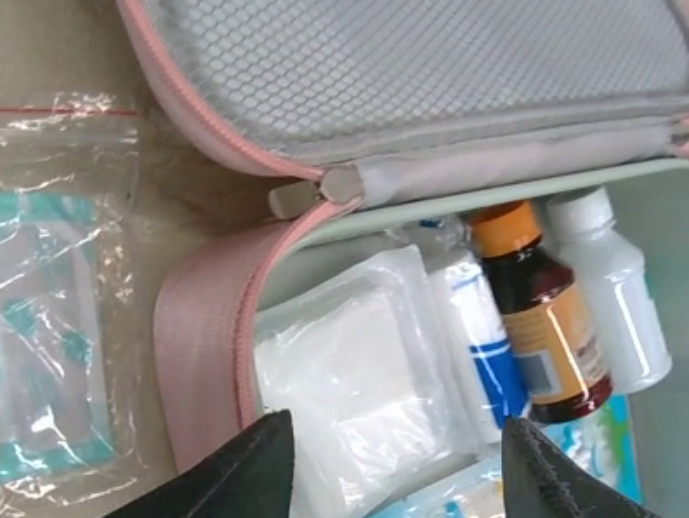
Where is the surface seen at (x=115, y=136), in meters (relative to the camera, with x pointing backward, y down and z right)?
(-0.244, -0.041, -0.077)

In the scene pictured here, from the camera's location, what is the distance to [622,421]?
0.348 metres

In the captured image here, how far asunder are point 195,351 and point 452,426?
12.0 centimetres

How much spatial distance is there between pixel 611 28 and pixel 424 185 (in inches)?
5.14

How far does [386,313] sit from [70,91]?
0.431 ft

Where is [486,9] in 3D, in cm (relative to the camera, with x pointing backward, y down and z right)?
(-24.8, -9.0, 5.2)

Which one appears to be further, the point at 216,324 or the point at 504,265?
the point at 504,265

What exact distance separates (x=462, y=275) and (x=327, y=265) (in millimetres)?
55

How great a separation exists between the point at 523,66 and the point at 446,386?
0.417ft

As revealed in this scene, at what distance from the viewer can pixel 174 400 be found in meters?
0.233

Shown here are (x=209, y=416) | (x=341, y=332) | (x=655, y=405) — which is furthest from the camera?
(x=655, y=405)

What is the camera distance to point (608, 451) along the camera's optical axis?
0.339 m

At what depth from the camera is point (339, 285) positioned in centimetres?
25.8

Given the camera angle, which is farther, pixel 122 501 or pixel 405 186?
pixel 122 501

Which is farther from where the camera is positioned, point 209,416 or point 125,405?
point 125,405

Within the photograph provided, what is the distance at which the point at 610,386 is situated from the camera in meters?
0.298

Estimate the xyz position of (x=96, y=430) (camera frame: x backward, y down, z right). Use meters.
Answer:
(-0.234, 0.058, -0.083)

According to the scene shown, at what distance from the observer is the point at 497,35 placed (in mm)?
245

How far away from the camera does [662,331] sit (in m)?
0.336

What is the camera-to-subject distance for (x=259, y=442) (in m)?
0.123

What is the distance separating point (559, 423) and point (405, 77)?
0.567 feet

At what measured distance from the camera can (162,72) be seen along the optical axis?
181 mm

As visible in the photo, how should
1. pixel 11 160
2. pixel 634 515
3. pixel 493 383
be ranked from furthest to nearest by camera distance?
pixel 493 383 > pixel 11 160 > pixel 634 515
